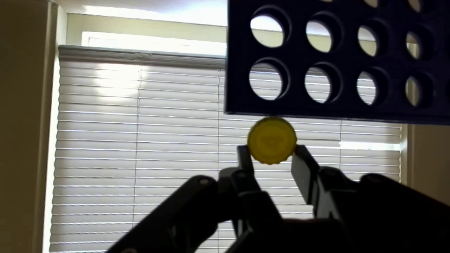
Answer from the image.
The yellow chip at (271, 138) is approximately 30 millimeters in width.
The yellow chip at (271, 138) is at a depth of 158 millimeters.
